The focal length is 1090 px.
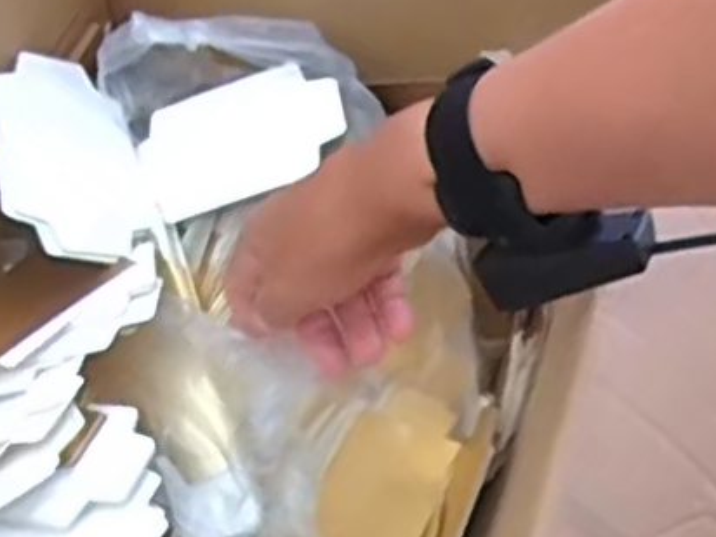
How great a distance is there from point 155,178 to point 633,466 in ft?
1.024

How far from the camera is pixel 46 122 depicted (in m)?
0.594

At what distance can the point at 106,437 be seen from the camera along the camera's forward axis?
529 mm

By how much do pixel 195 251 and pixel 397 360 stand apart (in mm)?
132

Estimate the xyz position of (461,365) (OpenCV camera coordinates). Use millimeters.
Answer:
(56, 53, 589)

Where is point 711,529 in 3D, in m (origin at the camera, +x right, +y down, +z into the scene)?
(0.164, 0.121, 0.501)

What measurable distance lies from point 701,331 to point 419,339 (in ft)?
0.486

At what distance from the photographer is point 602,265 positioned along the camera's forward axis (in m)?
0.430

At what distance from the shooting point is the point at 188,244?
614mm

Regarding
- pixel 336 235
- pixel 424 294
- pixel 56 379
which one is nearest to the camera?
pixel 336 235

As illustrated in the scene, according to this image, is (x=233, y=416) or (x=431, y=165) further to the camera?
(x=233, y=416)

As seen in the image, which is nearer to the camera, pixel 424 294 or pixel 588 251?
pixel 588 251

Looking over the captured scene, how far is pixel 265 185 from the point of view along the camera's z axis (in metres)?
0.611

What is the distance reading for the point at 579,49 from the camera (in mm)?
346

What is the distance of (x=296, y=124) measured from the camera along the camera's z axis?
24.20 inches

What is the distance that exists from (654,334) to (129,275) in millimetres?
263

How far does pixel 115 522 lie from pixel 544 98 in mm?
283

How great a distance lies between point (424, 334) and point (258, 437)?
0.111 metres

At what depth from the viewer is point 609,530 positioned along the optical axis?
17.47 inches

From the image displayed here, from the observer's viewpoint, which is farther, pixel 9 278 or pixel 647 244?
pixel 9 278

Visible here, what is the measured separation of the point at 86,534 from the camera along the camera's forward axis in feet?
1.626

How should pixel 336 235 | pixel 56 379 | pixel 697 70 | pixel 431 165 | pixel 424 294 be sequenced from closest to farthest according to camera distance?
pixel 697 70 → pixel 431 165 → pixel 336 235 → pixel 56 379 → pixel 424 294

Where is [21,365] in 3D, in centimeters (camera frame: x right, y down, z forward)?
(-16.3, 4.7, 52.5)
